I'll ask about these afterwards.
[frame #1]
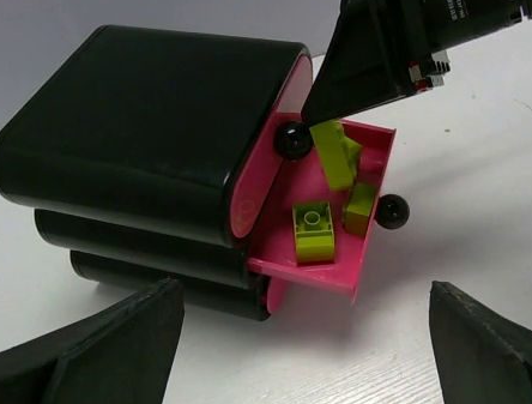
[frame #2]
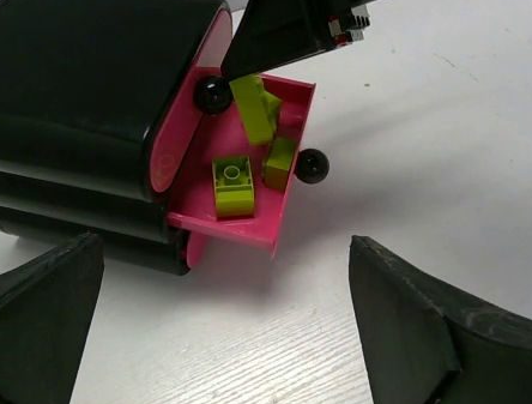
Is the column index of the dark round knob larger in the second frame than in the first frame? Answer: No.
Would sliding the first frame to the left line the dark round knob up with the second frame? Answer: Yes.
